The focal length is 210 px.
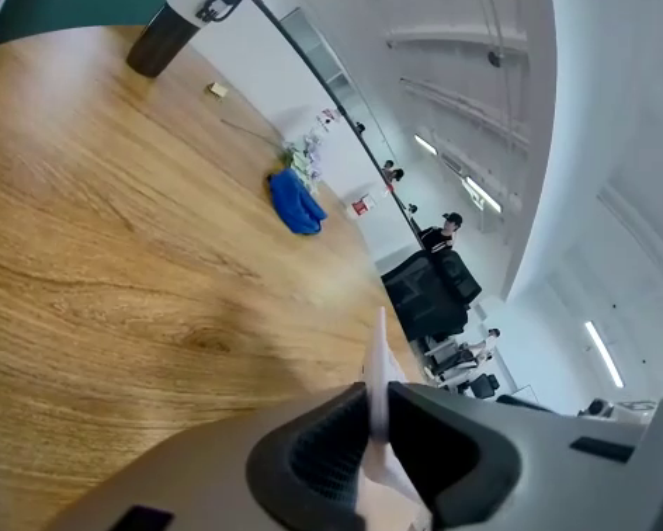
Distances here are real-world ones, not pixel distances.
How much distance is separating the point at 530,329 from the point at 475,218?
2.82m

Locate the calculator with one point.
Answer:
[377, 374]

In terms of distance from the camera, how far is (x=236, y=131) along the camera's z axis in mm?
402

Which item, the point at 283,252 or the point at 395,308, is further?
the point at 395,308

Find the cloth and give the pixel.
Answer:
[294, 202]

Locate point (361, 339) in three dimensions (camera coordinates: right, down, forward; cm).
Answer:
(5.5, 14.2, 38.6)

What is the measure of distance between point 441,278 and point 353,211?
26.24 inches

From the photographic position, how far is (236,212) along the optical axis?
0.919ft

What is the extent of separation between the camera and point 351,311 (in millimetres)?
421

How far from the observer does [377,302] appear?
1.935 feet

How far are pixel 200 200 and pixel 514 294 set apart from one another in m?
4.72

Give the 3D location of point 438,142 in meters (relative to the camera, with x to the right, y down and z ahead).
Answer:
(2.617, -3.229, 4.580)

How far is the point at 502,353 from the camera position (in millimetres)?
3080

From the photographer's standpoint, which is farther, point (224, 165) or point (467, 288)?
point (467, 288)

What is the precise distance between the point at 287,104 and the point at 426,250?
1059mm

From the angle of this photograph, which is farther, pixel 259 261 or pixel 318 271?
pixel 318 271

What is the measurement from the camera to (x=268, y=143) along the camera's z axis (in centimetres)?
52.2

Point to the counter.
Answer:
[90, 233]

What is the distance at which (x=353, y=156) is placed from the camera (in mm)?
793

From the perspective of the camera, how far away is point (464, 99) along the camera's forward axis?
296.5 centimetres
